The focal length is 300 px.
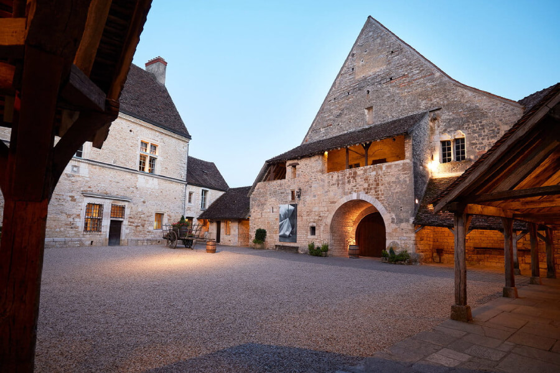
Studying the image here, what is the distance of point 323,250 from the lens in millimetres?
14828

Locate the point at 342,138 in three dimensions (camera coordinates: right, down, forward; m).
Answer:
(3.52, -2.72, 16.69)

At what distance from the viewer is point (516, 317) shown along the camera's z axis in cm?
461

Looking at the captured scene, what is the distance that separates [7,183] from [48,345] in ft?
7.54

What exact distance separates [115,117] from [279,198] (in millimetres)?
15325

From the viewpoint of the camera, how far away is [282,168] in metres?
19.4

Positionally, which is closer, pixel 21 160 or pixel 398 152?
pixel 21 160

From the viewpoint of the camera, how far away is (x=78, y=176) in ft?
50.2

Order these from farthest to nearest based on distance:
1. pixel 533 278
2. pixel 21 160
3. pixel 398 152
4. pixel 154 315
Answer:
pixel 398 152, pixel 533 278, pixel 154 315, pixel 21 160

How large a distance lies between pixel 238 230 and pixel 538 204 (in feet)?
57.6

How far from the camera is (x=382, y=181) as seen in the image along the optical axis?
13.2m

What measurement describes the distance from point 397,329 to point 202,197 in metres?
21.7

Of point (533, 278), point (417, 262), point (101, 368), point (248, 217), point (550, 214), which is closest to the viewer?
point (101, 368)

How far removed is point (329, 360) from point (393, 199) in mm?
10803

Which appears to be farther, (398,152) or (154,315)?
(398,152)

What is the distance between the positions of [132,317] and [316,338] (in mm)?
2619

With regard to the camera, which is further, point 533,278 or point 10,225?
point 533,278

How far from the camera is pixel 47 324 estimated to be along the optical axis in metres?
3.76

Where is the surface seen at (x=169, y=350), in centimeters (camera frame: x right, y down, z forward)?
(-116, 173, 312)

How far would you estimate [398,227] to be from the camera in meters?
12.6

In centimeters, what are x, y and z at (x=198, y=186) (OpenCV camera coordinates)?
(-652, 2, 2361)

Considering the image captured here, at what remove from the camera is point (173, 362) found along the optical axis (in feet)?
9.35

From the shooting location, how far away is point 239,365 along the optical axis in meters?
2.84
